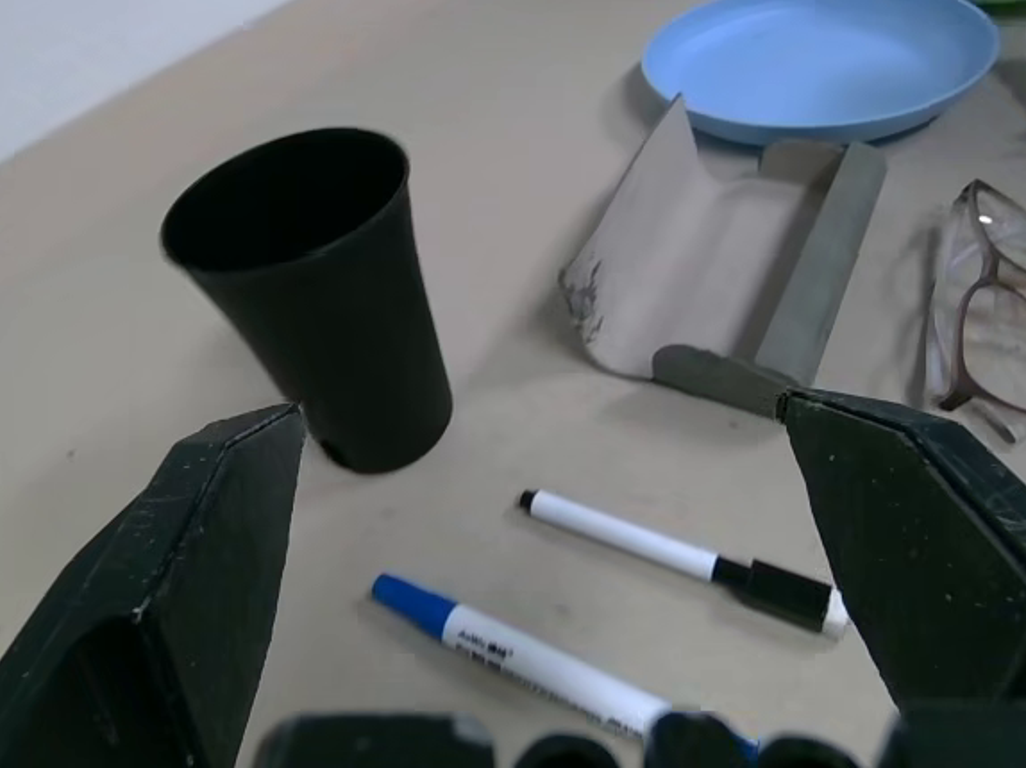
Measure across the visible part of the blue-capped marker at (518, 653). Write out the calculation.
Physical size ≈ 1.3 cm
Opposite edges: (508, 676), (528, 634)
Size in pixels = √((528 − 508)² + (676 − 634)²) = 47 px
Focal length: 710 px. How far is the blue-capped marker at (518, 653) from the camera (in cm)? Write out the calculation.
Depth = focal length × physical size / size in pixels = 710 × 1.3 / 47 = 19.6 cm
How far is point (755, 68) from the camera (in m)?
0.415
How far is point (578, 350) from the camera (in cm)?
29.2
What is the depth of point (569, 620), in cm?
21.4
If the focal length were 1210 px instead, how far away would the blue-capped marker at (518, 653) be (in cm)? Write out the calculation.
Depth = focal length × physical size / size in pixels = 1210 × 1.3 / 47 = 33.5 cm
